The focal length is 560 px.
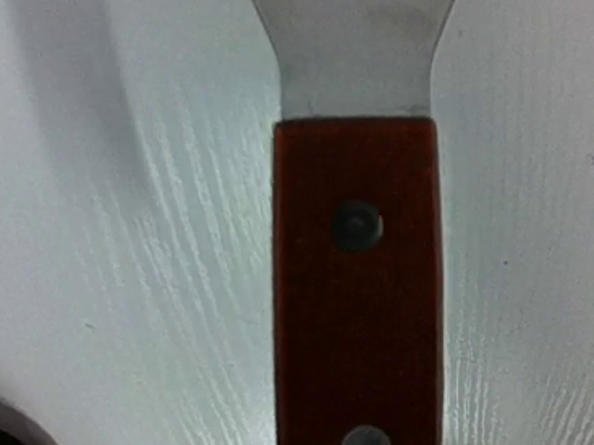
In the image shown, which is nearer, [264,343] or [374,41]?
[374,41]

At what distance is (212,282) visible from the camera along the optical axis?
0.15 meters

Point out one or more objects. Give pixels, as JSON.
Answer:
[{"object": "red-brown wooden handle", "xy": [356, 335]}]

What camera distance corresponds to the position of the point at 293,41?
11.1cm

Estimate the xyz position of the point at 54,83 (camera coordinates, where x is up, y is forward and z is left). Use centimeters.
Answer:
(3.2, 11.7, 5.6)

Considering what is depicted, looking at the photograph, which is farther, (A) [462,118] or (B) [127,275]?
(B) [127,275]

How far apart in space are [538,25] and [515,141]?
0.092 ft

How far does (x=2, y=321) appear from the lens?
16.1 cm

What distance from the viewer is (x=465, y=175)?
0.13 metres

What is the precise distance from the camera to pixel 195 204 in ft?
0.44

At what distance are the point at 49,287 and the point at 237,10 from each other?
9.6cm

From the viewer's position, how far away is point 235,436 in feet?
0.61

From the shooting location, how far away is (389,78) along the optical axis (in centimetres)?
11.4

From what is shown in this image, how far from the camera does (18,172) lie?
13.1 centimetres

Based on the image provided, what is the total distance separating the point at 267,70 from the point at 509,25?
0.05m

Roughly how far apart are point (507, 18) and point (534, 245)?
0.06 m

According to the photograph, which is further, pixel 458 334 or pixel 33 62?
pixel 458 334

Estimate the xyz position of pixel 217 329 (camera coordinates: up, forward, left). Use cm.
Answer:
(-3.0, 15.7, 2.3)
